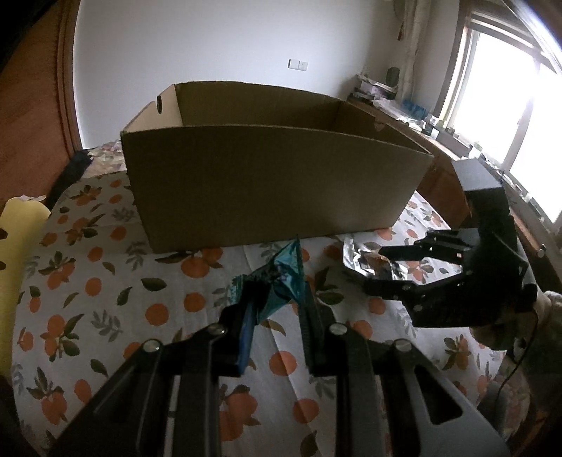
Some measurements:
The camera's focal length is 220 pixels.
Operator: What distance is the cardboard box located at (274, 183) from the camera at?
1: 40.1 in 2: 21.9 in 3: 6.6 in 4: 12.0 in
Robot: 3: 6.6 in
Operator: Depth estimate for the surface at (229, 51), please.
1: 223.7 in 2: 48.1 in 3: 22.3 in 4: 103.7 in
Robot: 2: 48.1 in
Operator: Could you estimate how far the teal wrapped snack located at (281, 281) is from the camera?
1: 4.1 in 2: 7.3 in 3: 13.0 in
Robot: 1: 4.1 in
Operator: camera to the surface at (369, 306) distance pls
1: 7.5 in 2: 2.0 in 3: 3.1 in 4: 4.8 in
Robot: 1: 7.5 in
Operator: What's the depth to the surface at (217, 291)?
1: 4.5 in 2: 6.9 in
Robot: 2: 6.9 in
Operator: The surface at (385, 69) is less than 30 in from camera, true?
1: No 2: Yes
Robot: 1: No
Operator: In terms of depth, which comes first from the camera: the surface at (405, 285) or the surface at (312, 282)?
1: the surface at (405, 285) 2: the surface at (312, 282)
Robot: 1: the surface at (405, 285)
